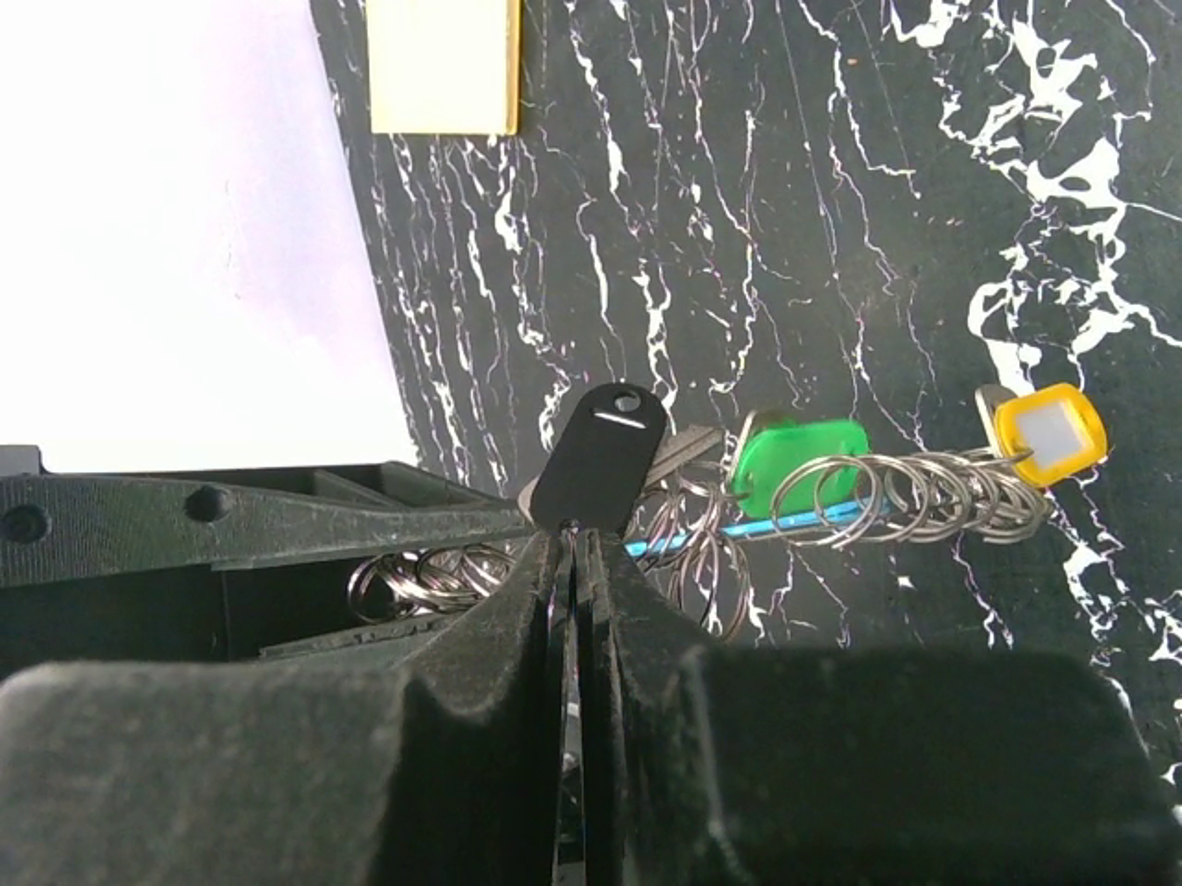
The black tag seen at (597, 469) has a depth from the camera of 16.0cm.
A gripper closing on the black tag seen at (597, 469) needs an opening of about 2.0cm.
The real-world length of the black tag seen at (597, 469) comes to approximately 3.3cm.
